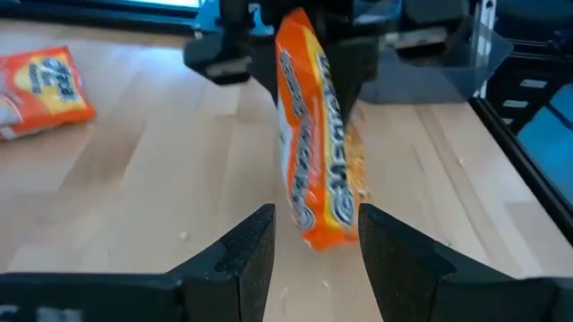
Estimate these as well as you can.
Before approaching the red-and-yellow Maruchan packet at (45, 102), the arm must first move 25.9 cm to the left and 1.5 cm up.
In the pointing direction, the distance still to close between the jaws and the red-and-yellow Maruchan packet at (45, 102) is 19.8 cm.
